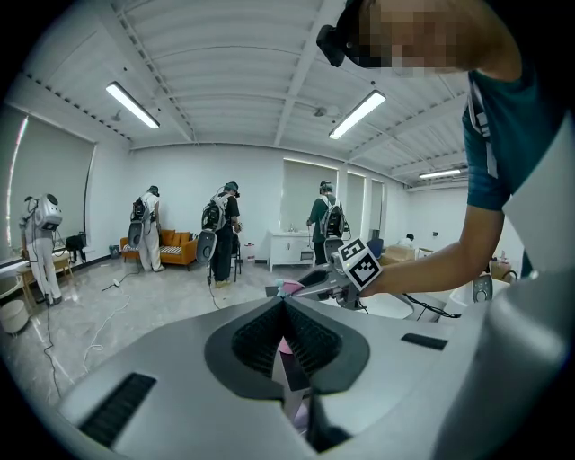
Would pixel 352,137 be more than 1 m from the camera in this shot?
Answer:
yes
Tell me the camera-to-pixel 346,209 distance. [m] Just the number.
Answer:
3.73
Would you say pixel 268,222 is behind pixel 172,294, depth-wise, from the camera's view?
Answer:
yes
